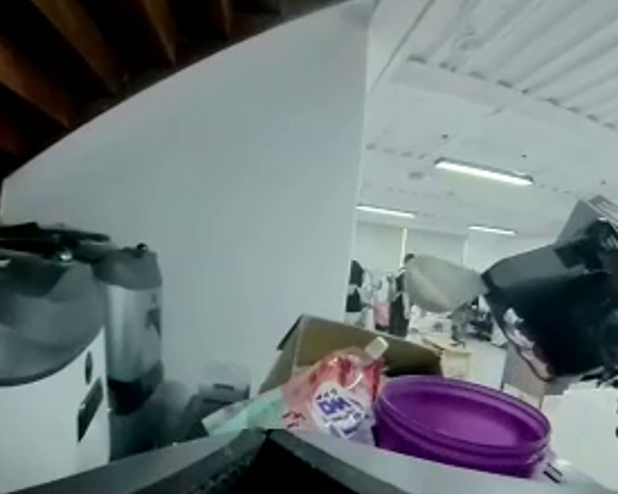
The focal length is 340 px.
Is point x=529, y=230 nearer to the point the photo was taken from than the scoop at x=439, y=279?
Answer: No
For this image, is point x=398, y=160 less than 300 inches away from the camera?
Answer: Yes
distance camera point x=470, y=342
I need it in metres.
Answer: 5.121 metres
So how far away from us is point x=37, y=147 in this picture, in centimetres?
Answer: 125.2 centimetres
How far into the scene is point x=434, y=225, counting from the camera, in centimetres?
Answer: 475.4 centimetres
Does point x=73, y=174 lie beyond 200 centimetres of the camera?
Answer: No
